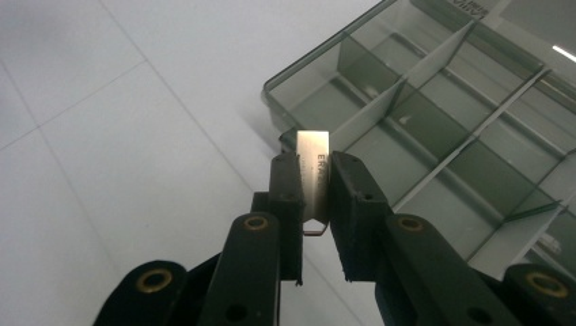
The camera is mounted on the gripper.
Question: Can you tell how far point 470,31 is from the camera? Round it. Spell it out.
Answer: eighteen centimetres

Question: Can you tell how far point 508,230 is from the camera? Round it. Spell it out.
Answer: sixteen centimetres

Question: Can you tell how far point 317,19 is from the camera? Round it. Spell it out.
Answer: twenty-four centimetres

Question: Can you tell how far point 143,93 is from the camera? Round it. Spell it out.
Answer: twenty-two centimetres

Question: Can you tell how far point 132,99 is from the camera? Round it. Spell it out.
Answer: twenty-two centimetres

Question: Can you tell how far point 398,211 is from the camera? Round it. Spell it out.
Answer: eighteen centimetres

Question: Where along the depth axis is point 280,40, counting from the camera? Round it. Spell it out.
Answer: twenty-three centimetres

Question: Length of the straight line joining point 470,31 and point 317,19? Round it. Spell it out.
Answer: eleven centimetres

